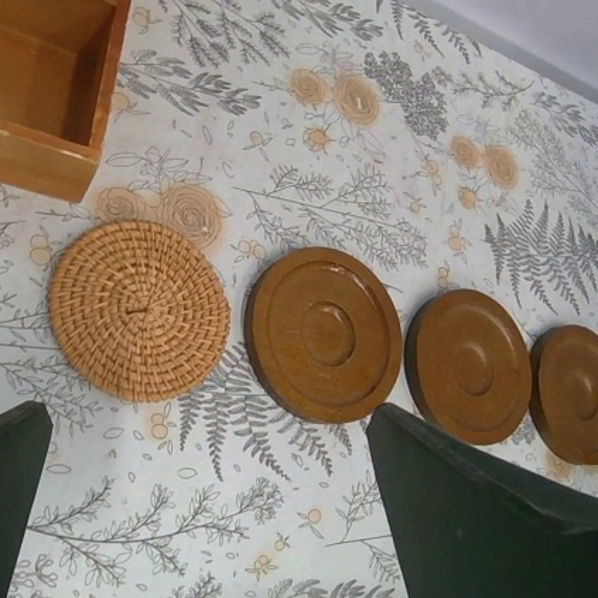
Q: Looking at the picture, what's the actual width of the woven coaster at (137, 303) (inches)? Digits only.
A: 3.8
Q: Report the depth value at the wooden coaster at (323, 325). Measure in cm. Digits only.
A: 33.9
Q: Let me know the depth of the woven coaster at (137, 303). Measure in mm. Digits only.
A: 291
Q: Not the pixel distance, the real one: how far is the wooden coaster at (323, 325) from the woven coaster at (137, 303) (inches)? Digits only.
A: 4.6
